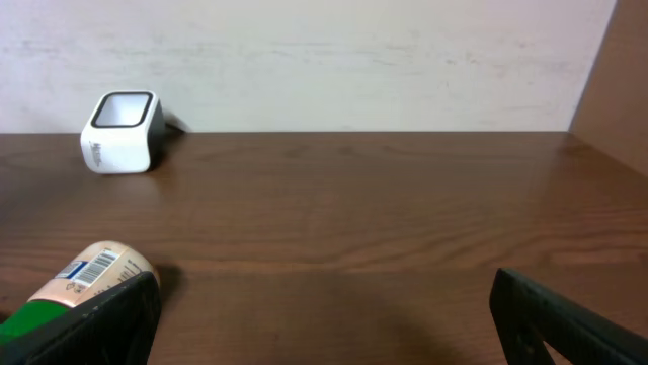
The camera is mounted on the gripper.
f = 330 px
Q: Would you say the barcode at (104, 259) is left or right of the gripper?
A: left
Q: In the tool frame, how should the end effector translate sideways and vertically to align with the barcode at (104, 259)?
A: left by 15.7 cm, down by 7.8 cm
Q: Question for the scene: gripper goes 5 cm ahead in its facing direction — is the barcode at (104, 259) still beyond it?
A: yes
